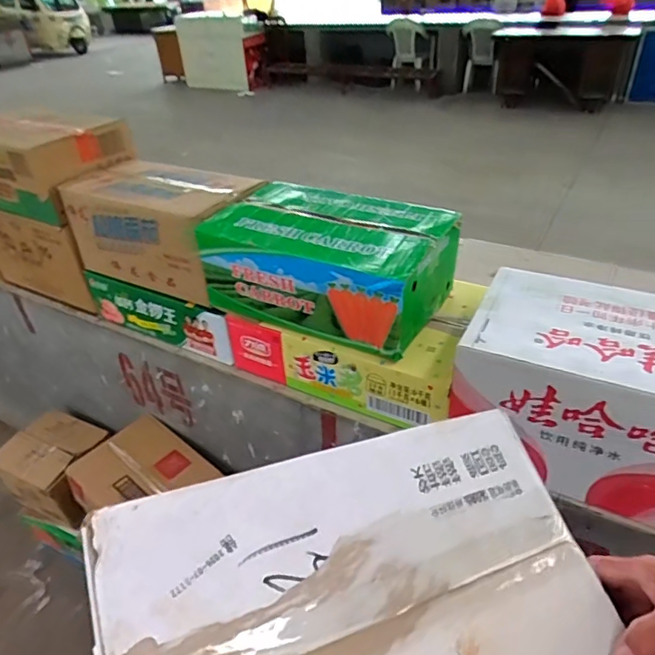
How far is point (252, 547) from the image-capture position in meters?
0.36

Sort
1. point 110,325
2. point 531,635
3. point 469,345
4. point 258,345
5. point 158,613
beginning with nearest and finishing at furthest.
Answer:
1. point 158,613
2. point 531,635
3. point 469,345
4. point 258,345
5. point 110,325

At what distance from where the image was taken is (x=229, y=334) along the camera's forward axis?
3.325 ft

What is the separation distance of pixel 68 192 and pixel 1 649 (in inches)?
48.66

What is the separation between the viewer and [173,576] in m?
0.34

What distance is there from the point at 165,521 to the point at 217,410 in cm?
79.7

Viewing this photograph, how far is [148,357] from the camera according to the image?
1187 mm

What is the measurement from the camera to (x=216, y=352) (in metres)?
1.07

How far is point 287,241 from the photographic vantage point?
835 millimetres

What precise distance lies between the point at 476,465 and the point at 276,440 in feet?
2.23

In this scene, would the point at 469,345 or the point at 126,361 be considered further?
the point at 126,361

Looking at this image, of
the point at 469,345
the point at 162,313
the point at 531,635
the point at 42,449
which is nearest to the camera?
the point at 531,635

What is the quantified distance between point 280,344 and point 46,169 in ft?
2.01

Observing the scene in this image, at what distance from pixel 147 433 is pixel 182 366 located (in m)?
0.28

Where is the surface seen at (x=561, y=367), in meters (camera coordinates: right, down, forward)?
(0.307, 0.053, 0.669)

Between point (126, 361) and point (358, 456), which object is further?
point (126, 361)

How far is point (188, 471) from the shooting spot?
1230 mm

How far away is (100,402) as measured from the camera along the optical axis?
1494 mm

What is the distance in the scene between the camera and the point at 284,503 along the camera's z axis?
1.271 feet

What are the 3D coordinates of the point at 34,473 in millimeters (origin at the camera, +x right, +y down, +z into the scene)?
(-802, 398, 1394)

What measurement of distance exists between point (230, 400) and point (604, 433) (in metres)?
0.72

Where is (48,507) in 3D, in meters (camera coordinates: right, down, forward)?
(-0.790, 0.509, 1.444)

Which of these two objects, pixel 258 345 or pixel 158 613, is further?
pixel 258 345
